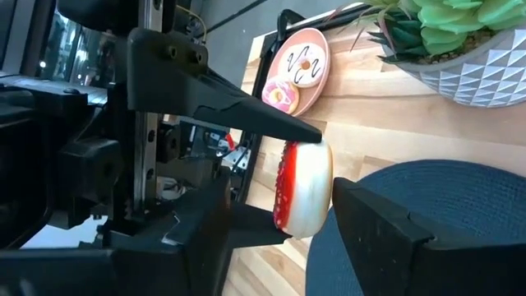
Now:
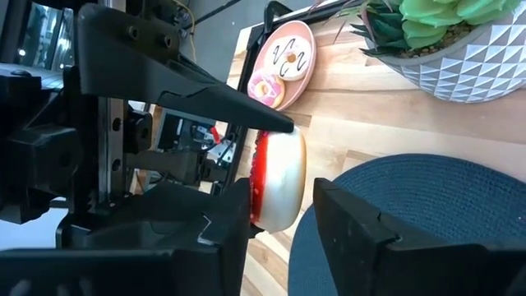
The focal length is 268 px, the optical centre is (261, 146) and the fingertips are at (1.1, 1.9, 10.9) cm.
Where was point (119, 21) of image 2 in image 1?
[161, 42]
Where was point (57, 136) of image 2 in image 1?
[103, 149]
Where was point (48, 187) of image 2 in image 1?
[95, 195]
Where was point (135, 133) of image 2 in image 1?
[165, 144]
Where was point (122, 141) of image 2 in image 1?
[155, 151]
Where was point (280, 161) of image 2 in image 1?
[308, 170]
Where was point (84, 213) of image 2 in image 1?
[121, 219]
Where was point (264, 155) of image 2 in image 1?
[293, 165]
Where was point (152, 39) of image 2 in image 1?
[184, 55]
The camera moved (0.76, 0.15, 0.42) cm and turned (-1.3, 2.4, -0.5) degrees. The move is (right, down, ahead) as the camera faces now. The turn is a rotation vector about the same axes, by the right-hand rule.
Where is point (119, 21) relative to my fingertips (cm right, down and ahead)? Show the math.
In image 1: (161, 42)
Lens distortion: small
Without the rotation = (161, 42) rotated by (1.3, -2.4, 0.5) degrees = (148, 32)
Parallax in x = 148 - 119 = 29 px
Pixels from centre = 148 - 261 = -113 px
Depth = (focal length * move right - pixels from centre * move ahead) / parallax = (268 * 0.76 - (-113) * 0.42) / 29 = (203.68 - (-47.46)) / 29 = 251.14 / 29 = 8.7 cm
Right of the camera = (x - centre x) * depth / focal length = (119 - 261) * 8.7 / 268 = -4.6 cm
Down from the camera = (y - centre y) * depth / focal length = (21 - 146) * 8.7 / 268 = -4.1 cm
From the fingertips = (right, down, depth) - fingertips = (-4.6, -4.1, 8.7) - (1.1, 1.9, 10.9) = (-5.7, -6.0, -2.2) cm
Would the fingertips close on that exact spot? no
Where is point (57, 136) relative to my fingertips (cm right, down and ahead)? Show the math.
In image 1: (103, 149)
Lens distortion: small
Without the rotation = (103, 149) rotated by (1.3, -2.4, 0.5) degrees = (87, 141)
Parallax in x = 87 - 57 = 30 px
Pixels from centre = 87 - 261 = -174 px
Depth = (focal length * move right - pixels from centre * move ahead) / parallax = (268 * 0.76 - (-174) * 0.42) / 30 = (203.68 - (-73.08)) / 30 = 276.76 / 30 = 9.2 cm
Right of the camera = (x - centre x) * depth / focal length = (57 - 261) * 9.2 / 268 = -7.0 cm
Down from the camera = (y - centre y) * depth / focal length = (136 - 146) * 9.2 / 268 = -0.3 cm
From the fingertips = (right, down, depth) - fingertips = (-7.0, -0.3, 9.2) - (1.1, 1.9, 10.9) = (-8.1, -2.2, -1.7) cm
Would the fingertips close on that exact spot? no
